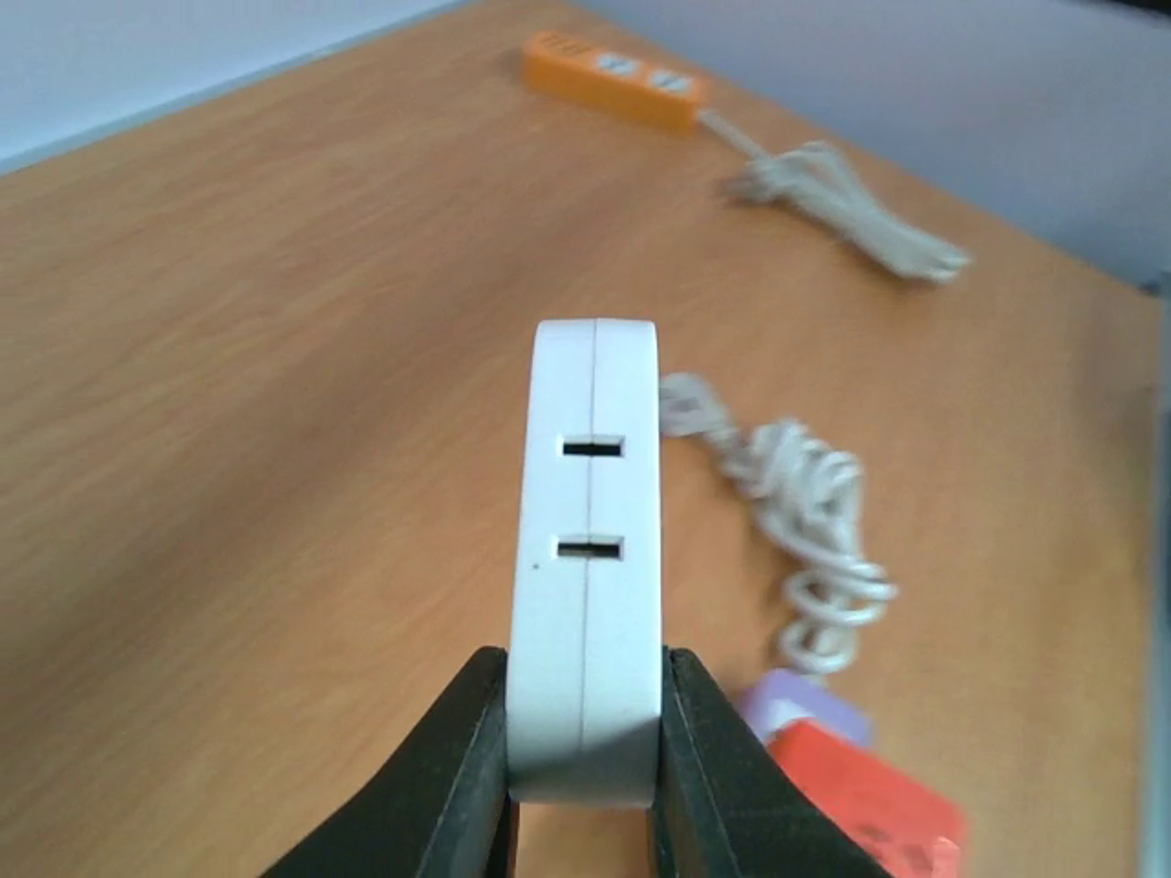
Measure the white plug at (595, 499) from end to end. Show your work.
True span ≈ 5.8 cm
Edges: (577, 802), (607, 320)
Span in pixels = sqrt((607 - 577)^2 + (802 - 320)^2) = 483 px
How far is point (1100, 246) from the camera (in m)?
0.67
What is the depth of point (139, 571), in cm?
30.2
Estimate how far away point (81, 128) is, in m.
0.47
